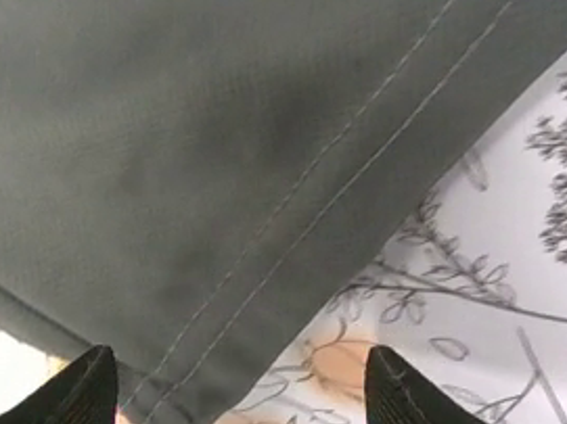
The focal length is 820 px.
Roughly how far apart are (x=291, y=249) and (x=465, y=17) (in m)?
0.053

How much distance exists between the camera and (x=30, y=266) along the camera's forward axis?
0.574 ft

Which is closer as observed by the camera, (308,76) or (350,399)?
(308,76)

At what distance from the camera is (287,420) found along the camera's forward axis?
178 millimetres

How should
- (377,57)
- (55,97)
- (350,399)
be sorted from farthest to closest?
(350,399) > (55,97) > (377,57)

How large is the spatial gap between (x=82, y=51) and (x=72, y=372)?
5.5 centimetres

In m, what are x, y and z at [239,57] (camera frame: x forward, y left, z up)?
(0.133, 0.007, 0.025)

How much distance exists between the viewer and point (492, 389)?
156 millimetres

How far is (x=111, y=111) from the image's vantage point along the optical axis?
14.6 centimetres

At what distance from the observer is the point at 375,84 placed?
0.129 m

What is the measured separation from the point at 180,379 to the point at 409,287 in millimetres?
57

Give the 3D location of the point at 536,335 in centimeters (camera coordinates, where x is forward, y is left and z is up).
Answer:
(14.6, -4.5, -2.2)

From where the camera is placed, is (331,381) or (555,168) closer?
(555,168)

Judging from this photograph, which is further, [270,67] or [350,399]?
[350,399]

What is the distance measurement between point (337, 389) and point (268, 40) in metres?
0.075

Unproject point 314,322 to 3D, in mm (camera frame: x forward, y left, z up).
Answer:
(160, -6, -22)

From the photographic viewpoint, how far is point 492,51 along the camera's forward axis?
0.397ft

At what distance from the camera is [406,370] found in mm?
127

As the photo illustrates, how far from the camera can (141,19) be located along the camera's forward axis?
135mm

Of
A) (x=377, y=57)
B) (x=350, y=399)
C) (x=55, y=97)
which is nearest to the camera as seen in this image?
(x=377, y=57)

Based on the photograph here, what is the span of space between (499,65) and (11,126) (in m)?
0.089

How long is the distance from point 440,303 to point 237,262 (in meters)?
0.039

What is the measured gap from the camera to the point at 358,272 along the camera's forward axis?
0.488 ft
